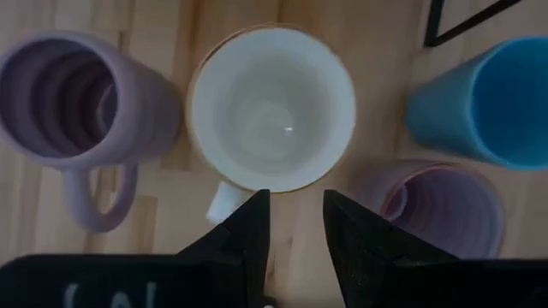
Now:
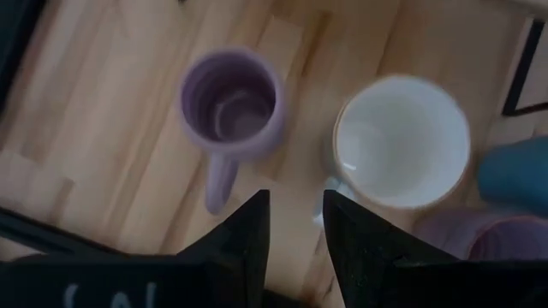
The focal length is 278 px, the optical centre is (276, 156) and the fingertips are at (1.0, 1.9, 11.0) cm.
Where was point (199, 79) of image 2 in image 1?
[31, 82]
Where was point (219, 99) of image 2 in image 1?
[93, 103]
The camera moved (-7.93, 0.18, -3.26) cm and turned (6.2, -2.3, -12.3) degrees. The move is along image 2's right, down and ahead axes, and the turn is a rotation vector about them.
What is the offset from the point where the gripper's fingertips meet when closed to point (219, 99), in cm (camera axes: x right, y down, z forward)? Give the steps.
In image 1: (93, 103)
Lens distortion: small
With the camera's turn undone = (93, 103) rotated by (-6.2, 2.3, 12.3) degrees = (124, 100)
Shift in x = 124 − 219 = -95 px
Pixels from centre = 124 − 276 = -152 px
Depth = (focal length × move right − pixels from centre × move ahead) / shift = (278 × (-7.93) − (-152) × (-3.26)) / (-95) = (-2204.54 − 495.52) / (-95) = -2700.06 / (-95) = 28.4 cm
Right of the camera = (x − centre x) × depth / focal length = (219 − 276) × 28.4 / 278 = -5.8 cm
Down from the camera = (y − centre y) × depth / focal length = (99 − 156) × 28.4 / 278 = -5.8 cm
Offset = (right, down, depth) − fingertips = (-5.8, -5.8, 28.4) − (1.0, 1.9, 11.0) = (-6.8, -7.7, 17.4) cm
Between the fingers? no
